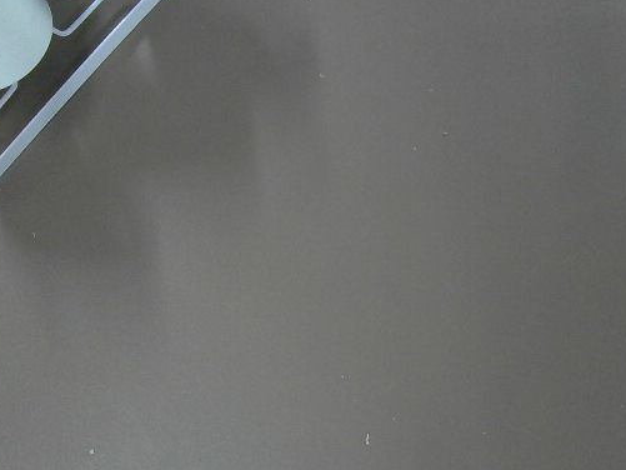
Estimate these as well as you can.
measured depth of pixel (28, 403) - 40.2cm
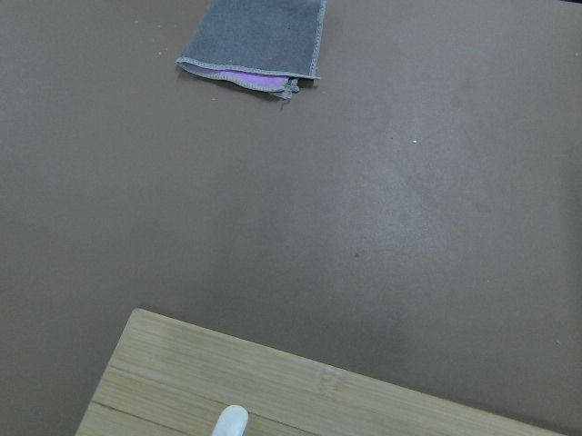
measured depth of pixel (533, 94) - 39.6cm
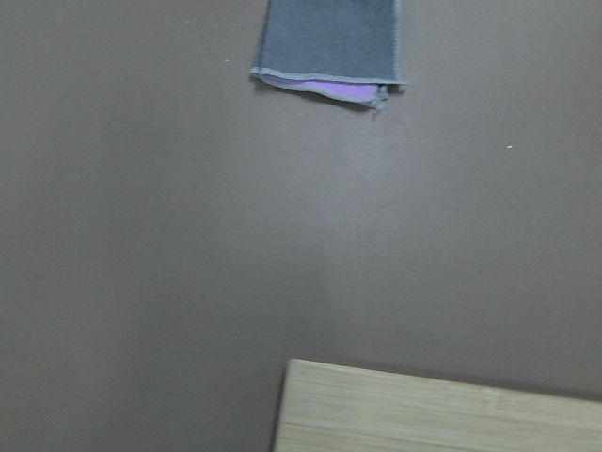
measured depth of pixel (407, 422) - 29.5cm
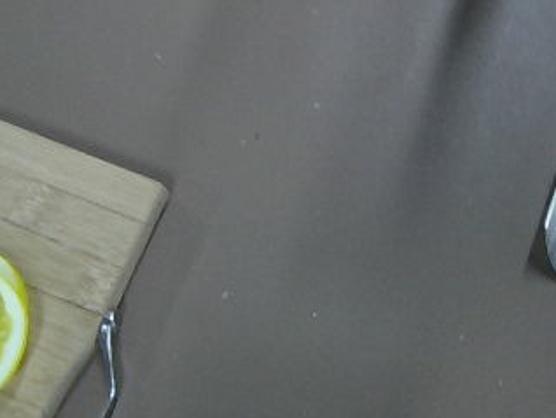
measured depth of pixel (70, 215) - 39.0cm
